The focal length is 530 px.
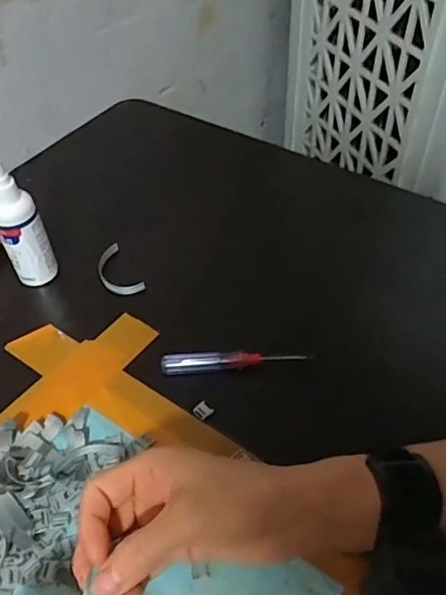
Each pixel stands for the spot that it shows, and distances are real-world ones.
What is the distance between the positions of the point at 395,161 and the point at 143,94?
1.244 feet

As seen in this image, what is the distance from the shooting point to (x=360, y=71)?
2.504ft

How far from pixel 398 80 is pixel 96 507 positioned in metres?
0.637

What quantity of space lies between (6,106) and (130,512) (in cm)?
49.8

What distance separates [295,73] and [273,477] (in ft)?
2.673

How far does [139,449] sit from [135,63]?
0.579 metres

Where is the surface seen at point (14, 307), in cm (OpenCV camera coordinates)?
(-21.6, 1.1, 53.5)

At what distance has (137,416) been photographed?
0.413m

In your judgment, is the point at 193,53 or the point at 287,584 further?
the point at 193,53

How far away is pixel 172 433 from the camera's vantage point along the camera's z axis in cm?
40.2

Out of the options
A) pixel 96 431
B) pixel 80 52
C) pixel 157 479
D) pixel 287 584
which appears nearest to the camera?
pixel 157 479

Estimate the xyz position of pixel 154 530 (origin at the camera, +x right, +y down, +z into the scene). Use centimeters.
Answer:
(-3.6, 12.1, 26.8)

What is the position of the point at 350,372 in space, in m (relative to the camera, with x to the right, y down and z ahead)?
(0.168, 0.101, 0.706)

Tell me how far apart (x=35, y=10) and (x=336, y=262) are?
1.484ft

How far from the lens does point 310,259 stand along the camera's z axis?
2.268 feet

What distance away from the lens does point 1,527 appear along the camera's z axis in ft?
1.148

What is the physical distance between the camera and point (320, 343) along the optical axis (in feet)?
2.343

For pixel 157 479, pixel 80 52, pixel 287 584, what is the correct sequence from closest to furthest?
pixel 157 479, pixel 287 584, pixel 80 52

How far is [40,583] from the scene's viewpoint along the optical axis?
0.329 m

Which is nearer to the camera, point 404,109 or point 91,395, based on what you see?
point 91,395

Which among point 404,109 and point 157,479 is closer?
point 157,479

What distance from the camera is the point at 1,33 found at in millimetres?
567

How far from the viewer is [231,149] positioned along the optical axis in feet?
2.279
